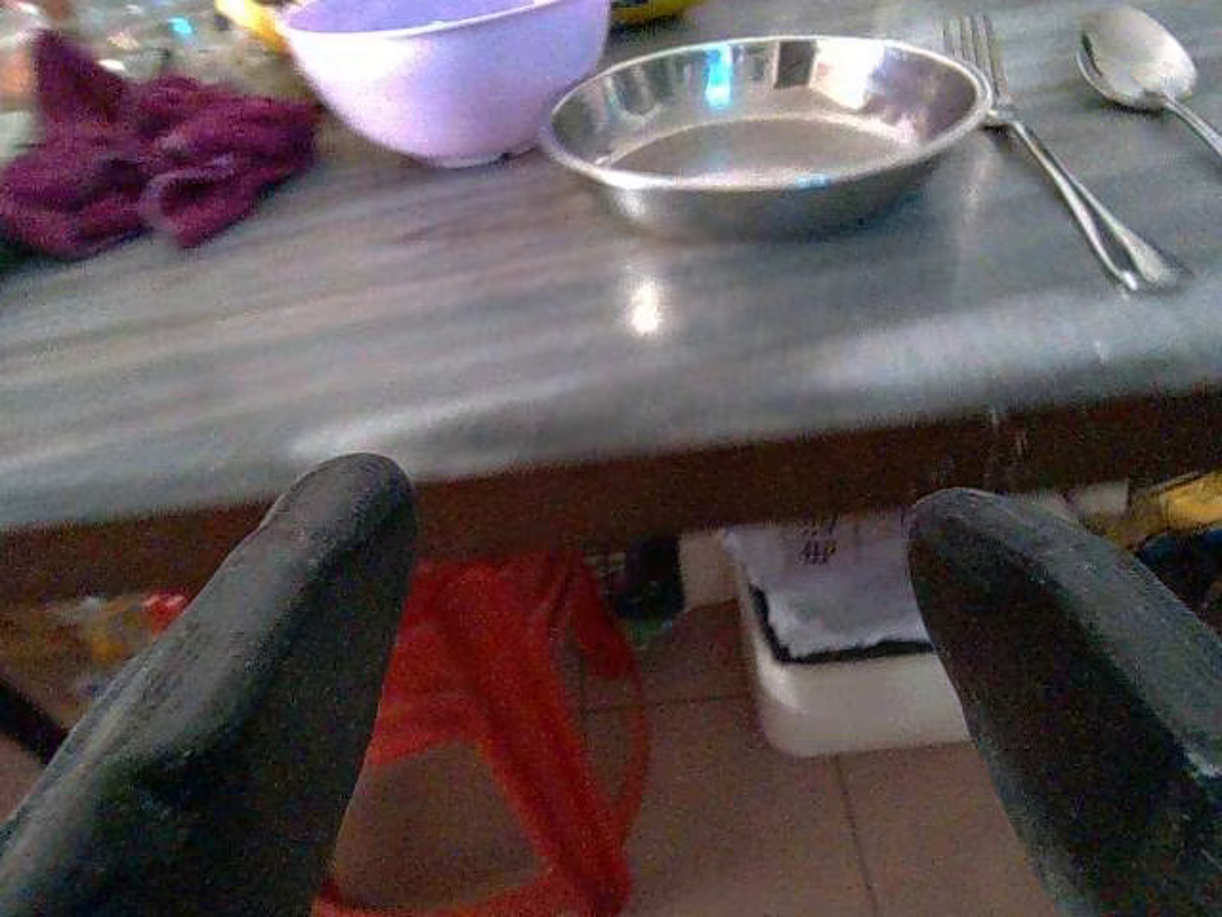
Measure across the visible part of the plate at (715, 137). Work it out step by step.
True span ≈ 14.4 cm
Opposite edges: (539, 142), (970, 132)
Span in pixels = √((970 − 539)² + (142 − 132)²) = 431 px
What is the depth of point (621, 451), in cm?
21.2
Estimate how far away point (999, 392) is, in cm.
20.5
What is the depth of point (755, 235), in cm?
25.1
